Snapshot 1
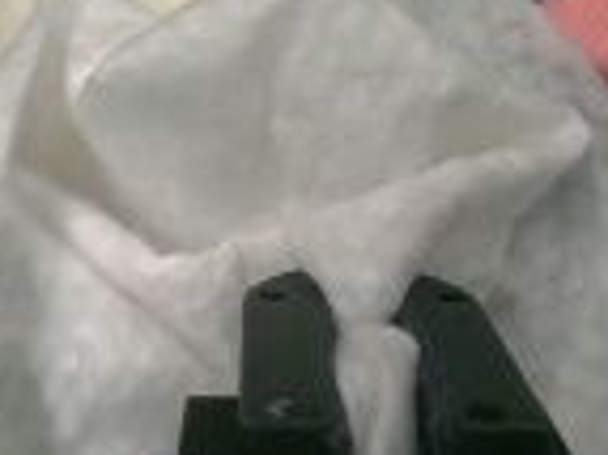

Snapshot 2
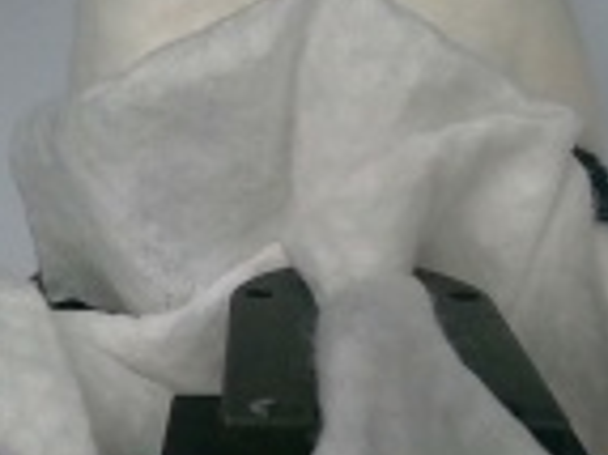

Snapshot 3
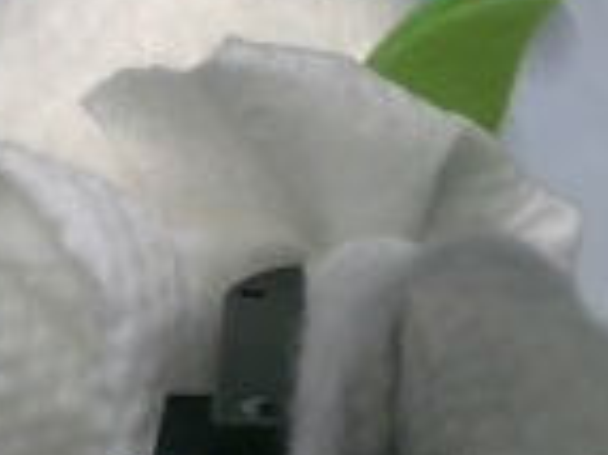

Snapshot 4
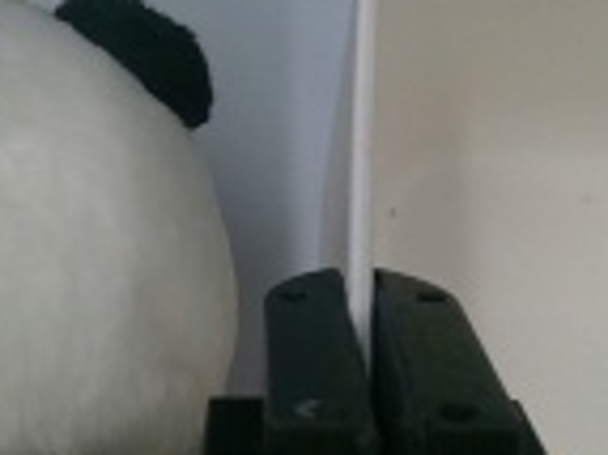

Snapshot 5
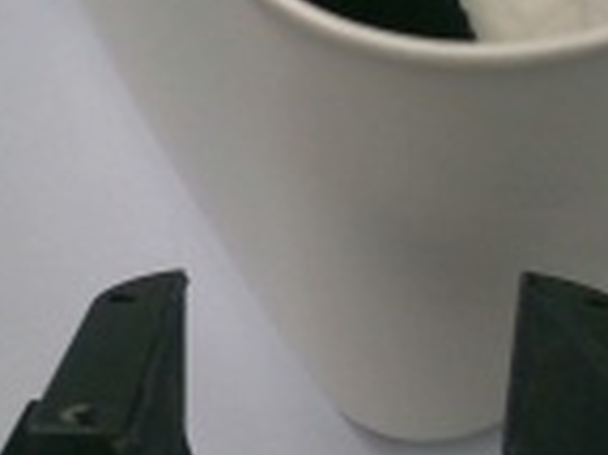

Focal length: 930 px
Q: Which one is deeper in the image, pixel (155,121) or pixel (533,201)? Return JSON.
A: {"value": "pixel (155,121)"}
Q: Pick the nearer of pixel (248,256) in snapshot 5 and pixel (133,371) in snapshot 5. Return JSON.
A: {"value": "pixel (133,371) in snapshot 5"}
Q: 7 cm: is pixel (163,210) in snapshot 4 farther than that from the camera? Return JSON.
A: {"value": true}
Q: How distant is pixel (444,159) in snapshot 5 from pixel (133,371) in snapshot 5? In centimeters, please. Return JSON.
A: {"value_cm": 6.6}
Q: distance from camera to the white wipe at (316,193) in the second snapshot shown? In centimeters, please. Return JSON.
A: {"value_cm": 12.4}
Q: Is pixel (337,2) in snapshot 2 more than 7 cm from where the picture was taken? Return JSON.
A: {"value": true}
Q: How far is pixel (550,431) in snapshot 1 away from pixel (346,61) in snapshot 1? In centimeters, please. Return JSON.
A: {"value_cm": 4.8}
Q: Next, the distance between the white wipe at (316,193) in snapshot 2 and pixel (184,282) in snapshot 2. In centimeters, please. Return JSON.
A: {"value_cm": 2.4}
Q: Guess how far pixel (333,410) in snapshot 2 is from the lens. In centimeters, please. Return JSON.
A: {"value_cm": 8.2}
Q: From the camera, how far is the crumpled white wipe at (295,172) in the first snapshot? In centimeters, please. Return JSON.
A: {"value_cm": 11.2}
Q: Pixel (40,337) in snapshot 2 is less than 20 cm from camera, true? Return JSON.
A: {"value": true}
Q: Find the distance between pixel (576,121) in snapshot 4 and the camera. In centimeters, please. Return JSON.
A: {"value_cm": 24.9}
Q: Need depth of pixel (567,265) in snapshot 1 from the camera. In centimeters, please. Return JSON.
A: {"value_cm": 11.4}
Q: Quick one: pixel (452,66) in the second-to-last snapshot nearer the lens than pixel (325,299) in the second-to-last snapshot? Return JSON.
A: {"value": false}
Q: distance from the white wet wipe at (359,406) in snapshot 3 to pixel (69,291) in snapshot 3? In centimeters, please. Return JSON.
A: {"value_cm": 3.5}
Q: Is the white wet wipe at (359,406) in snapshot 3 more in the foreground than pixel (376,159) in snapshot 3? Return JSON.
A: {"value": true}
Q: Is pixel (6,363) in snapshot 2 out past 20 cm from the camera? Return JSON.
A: {"value": false}
